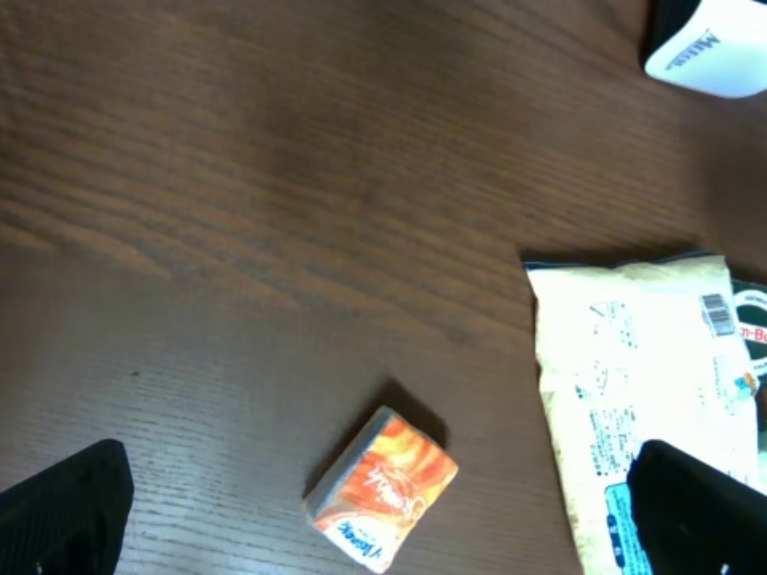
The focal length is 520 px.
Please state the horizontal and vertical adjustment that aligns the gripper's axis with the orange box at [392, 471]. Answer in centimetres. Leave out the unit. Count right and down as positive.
[0.9, 13.7]

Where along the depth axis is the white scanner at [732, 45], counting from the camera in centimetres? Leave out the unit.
30.0

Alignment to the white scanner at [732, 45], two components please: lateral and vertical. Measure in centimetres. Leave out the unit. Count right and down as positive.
[20.8, -6.8]

